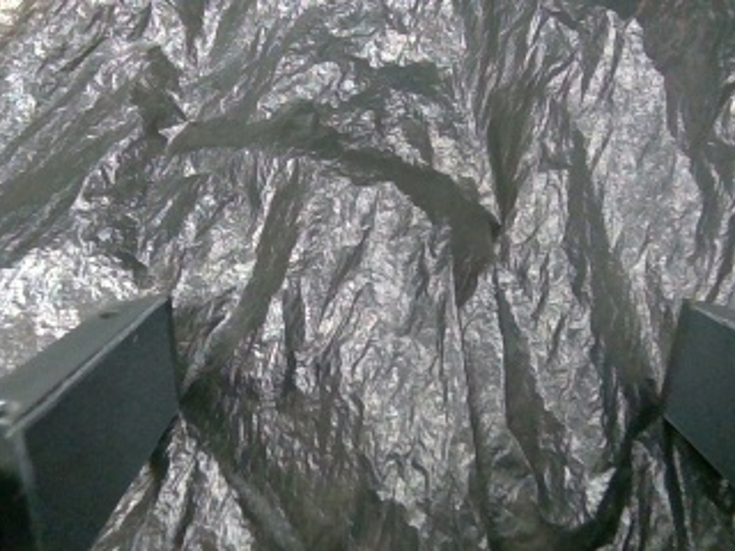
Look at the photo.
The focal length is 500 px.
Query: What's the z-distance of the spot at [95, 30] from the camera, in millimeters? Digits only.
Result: 137
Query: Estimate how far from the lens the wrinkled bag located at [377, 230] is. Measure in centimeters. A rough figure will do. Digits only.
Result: 11
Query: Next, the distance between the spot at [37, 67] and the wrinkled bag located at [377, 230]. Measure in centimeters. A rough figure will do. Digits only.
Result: 10
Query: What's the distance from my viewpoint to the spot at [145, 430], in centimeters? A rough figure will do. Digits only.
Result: 7
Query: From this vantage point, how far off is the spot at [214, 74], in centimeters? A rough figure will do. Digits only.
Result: 13
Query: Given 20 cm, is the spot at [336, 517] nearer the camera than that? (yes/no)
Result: Yes
